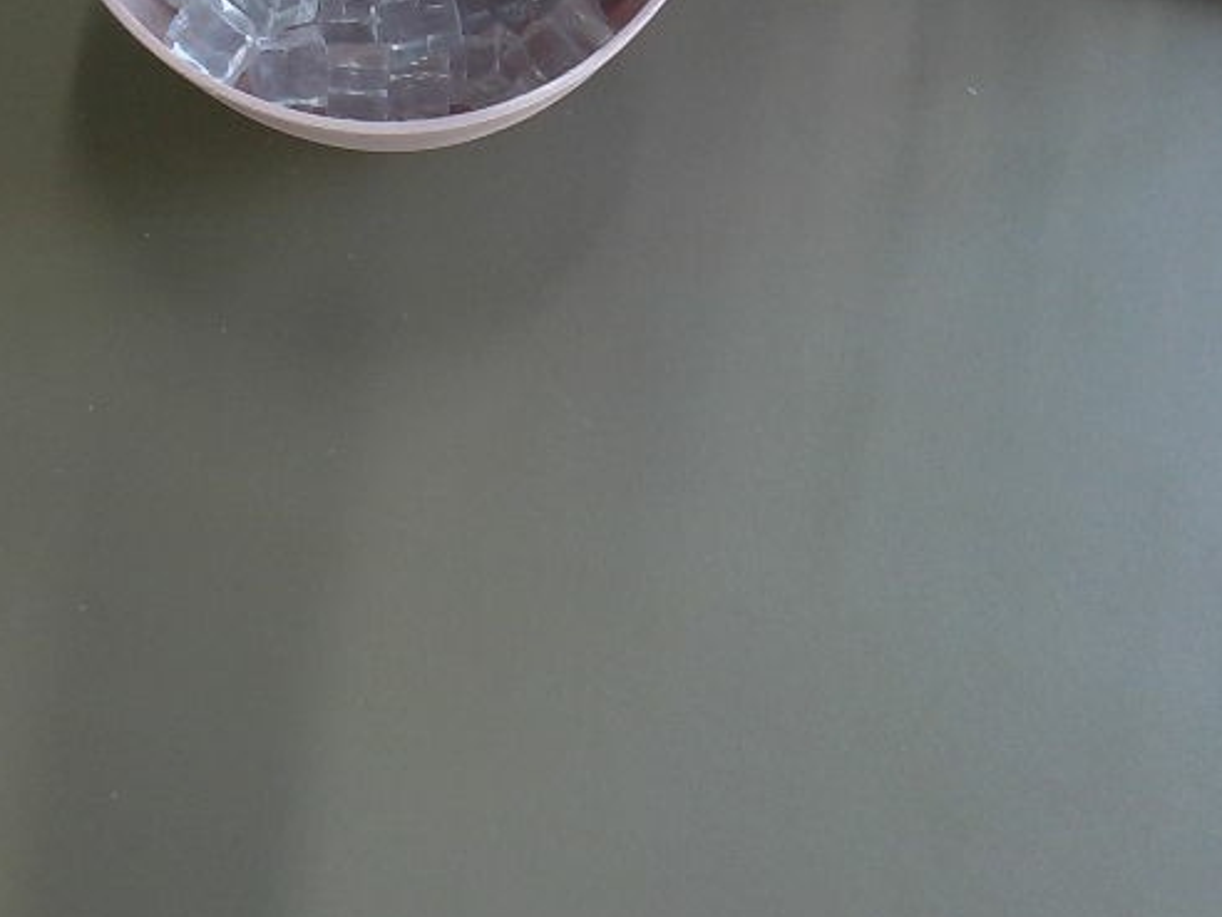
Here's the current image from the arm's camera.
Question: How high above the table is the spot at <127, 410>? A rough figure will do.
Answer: It's 0 cm up.

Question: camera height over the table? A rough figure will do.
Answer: It's 41 cm up.

